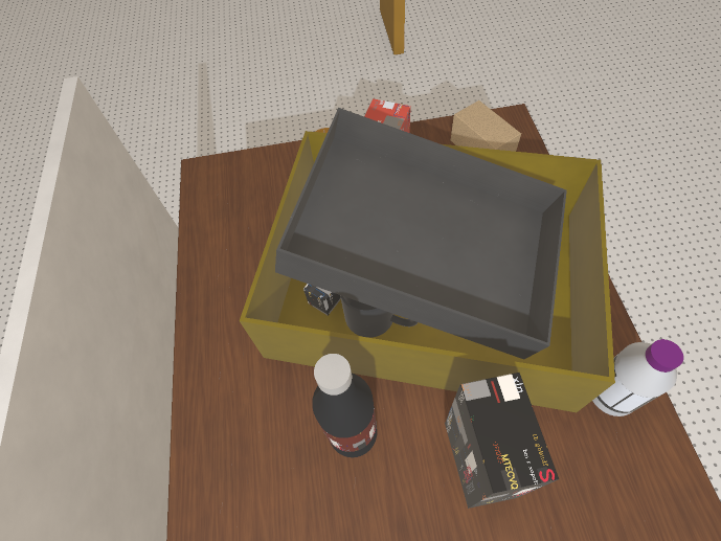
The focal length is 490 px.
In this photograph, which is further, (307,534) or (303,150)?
(303,150)

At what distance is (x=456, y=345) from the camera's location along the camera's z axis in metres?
0.640

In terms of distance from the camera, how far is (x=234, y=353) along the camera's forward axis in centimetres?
65.7

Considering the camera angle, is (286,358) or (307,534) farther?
(286,358)

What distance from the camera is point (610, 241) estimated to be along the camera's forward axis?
1428 millimetres

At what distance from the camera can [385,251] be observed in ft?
1.928

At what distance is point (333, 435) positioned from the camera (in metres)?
0.482

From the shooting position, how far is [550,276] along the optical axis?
1.849 ft

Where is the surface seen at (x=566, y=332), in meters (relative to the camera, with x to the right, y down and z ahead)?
(0.271, 0.081, 0.641)

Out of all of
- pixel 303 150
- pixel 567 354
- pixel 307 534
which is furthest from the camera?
pixel 303 150

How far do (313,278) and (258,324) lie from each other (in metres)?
0.081

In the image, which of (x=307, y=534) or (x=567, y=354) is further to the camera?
(x=567, y=354)

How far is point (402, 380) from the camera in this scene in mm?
617

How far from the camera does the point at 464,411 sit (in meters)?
0.463

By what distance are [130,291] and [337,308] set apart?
0.330m

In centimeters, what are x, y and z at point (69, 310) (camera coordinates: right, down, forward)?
(-34.7, 4.7, 57.7)

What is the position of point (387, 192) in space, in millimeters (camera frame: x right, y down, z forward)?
(35, -101, 625)

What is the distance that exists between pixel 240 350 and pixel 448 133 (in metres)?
0.499

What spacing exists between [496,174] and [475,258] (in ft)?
0.371

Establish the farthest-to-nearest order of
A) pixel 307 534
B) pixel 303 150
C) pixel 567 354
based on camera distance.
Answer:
pixel 303 150 > pixel 567 354 > pixel 307 534

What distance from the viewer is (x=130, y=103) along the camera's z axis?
1863mm

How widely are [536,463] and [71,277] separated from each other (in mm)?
556

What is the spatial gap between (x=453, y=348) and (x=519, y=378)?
18.6 cm
